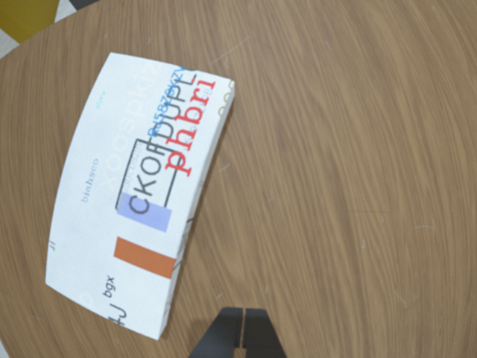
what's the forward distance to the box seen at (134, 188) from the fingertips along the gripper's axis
2.7 cm.
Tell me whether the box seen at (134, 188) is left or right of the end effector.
Left.
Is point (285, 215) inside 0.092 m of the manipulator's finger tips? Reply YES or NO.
YES.
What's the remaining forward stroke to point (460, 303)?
4.0 cm.
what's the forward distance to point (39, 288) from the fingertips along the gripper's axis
0.7 cm.
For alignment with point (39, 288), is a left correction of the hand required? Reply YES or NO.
YES.
